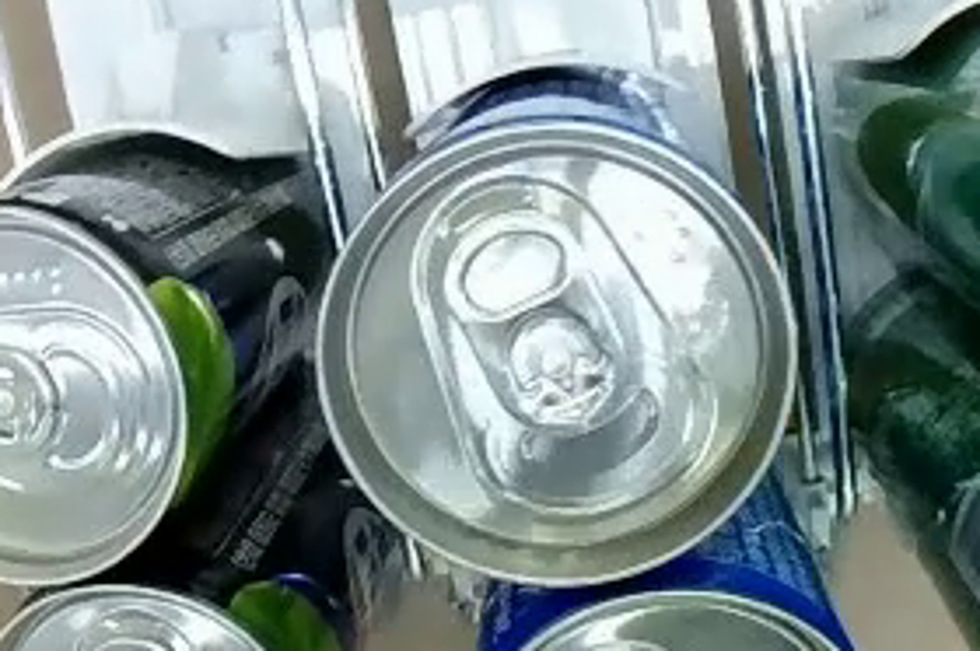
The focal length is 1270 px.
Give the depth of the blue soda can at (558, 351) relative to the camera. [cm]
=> 13.4
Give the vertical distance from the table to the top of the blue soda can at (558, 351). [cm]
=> 14.3
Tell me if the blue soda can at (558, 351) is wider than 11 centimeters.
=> no
